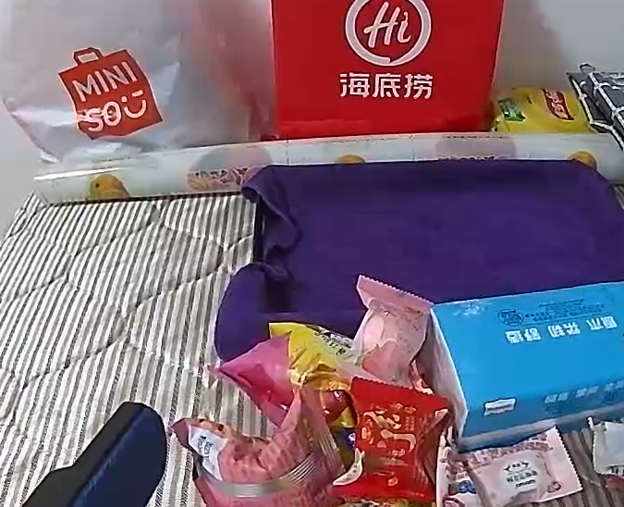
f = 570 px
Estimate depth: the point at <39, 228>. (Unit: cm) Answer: 54.7 cm.
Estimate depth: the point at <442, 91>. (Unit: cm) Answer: 56.5 cm.
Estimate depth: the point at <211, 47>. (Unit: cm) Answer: 54.6 cm.
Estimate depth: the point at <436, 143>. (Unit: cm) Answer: 55.2 cm.
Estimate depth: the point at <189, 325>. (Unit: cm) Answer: 43.6 cm.
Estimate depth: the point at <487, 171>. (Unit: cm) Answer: 54.6 cm.
